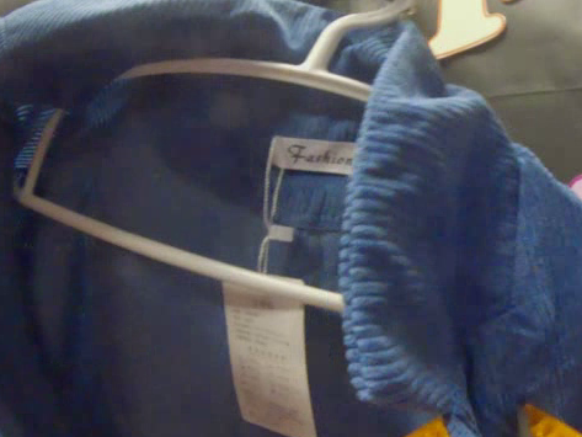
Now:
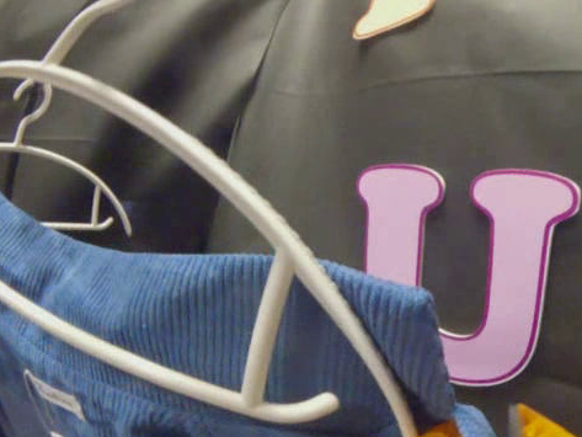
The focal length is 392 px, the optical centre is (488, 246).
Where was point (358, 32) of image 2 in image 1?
[436, 52]
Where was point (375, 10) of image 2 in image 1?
[445, 31]
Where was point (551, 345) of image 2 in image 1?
out of view
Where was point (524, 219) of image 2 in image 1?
out of view
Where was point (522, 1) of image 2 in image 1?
out of view
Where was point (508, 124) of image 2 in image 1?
out of view
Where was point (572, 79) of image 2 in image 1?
out of view
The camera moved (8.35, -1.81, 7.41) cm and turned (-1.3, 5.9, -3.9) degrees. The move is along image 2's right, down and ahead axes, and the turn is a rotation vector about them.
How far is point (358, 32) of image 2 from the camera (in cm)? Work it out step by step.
Same point in image 1: (436, 52)
Lens distortion: too large to triangulate
Depth by eye ≈ 56.8 cm
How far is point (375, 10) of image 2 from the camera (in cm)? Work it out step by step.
Same point in image 1: (445, 31)
Lens distortion: too large to triangulate
Depth by eye ≈ 55.7 cm
